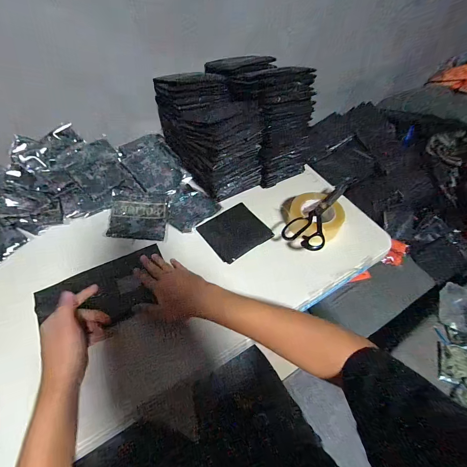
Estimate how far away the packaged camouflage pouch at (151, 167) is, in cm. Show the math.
Edges: (135, 139), (174, 190)
True size: about 16.7 cm
Size in the image = sqrt((174 - 135)^2 + (190 - 139)^2) = 64 px
Focal length: about 260 px
Distance from the camera = focal length * true size / size in the image = 260 * 16.7 / 64 = 67.8 cm
